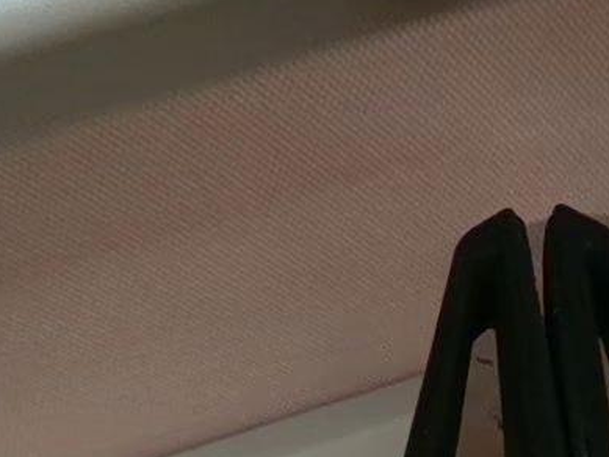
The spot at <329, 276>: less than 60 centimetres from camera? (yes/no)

Yes.

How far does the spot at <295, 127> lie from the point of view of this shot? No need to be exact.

21 centimetres.

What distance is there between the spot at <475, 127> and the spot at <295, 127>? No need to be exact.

4 centimetres.

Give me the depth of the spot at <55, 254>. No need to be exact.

22 centimetres.

